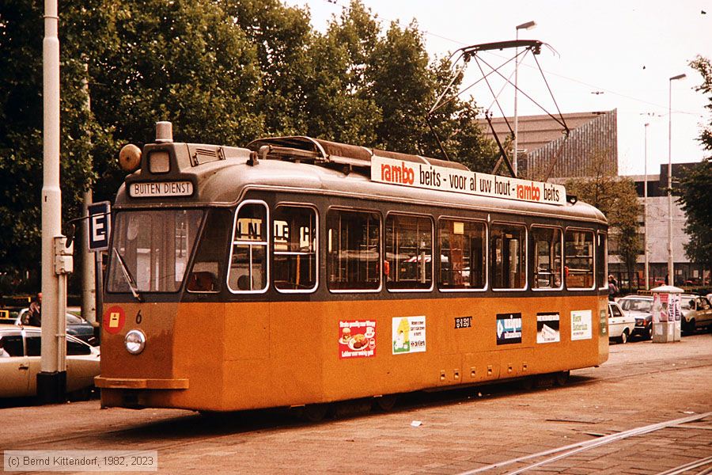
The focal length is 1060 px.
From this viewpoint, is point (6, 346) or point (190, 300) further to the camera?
point (6, 346)

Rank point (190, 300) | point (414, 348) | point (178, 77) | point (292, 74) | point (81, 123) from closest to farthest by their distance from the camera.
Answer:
1. point (190, 300)
2. point (414, 348)
3. point (81, 123)
4. point (178, 77)
5. point (292, 74)

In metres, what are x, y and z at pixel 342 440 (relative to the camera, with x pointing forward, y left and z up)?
(10.61, 0.13, -2.03)

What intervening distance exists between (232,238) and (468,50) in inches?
318

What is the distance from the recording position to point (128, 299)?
36.8ft

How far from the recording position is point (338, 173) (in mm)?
12672

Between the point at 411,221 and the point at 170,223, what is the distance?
3.43 metres

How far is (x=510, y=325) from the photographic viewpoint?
15398mm

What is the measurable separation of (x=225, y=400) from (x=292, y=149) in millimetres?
3375

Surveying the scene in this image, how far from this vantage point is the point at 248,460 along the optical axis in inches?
366

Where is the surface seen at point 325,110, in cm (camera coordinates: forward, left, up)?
(3947, 113, 473)

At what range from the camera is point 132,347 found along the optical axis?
36.3 ft

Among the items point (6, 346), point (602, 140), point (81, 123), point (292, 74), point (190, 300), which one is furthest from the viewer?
point (602, 140)

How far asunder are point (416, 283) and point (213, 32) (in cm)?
2140

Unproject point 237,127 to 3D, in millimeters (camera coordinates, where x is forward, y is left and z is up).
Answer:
(31734, 3541, 3304)

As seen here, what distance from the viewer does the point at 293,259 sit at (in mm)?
11672

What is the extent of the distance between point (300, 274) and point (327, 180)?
1.18m

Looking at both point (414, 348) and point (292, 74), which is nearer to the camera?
point (414, 348)

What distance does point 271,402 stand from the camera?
11.4 m

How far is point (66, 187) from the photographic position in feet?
75.5

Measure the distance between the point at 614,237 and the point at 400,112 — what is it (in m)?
22.3

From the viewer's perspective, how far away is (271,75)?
3988 centimetres

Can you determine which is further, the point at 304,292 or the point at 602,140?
the point at 602,140
